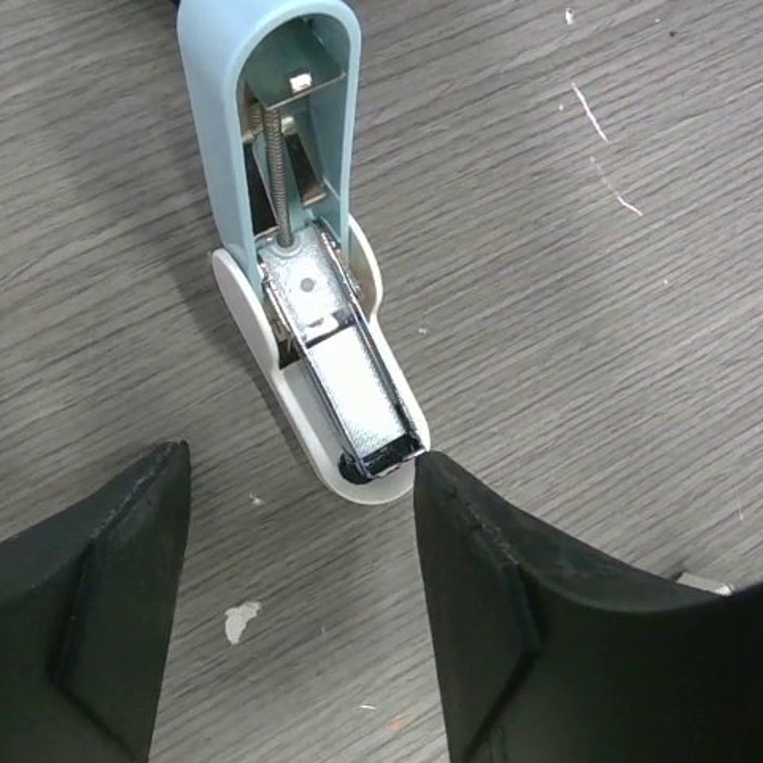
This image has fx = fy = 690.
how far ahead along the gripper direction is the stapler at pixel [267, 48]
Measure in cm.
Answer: roughly 1.5 cm
